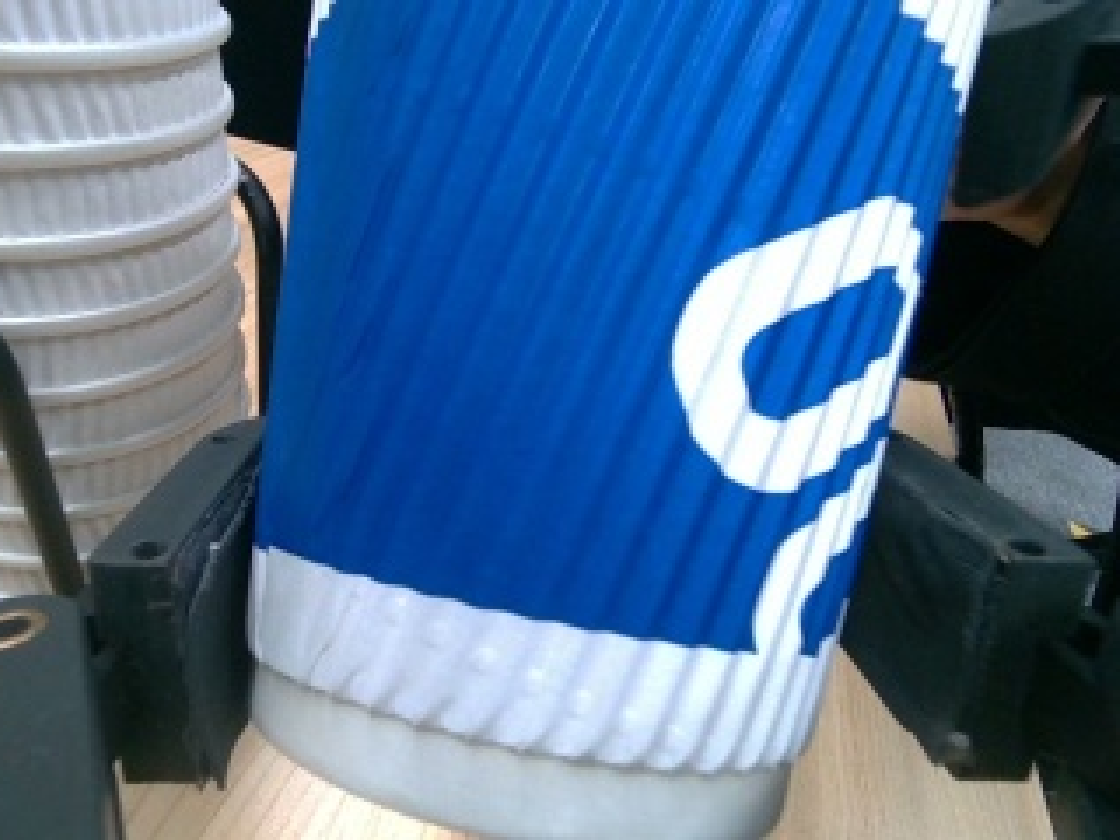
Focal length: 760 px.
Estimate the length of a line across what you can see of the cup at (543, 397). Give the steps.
Real size: about 5.2 cm
Opposite edges: (276, 367), (888, 437)
Size in the image = sqrt((888 - 276)^2 + (437 - 367)^2) = 616 px
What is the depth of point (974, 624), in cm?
6.8
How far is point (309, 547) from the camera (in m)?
0.063
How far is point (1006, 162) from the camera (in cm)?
9.8
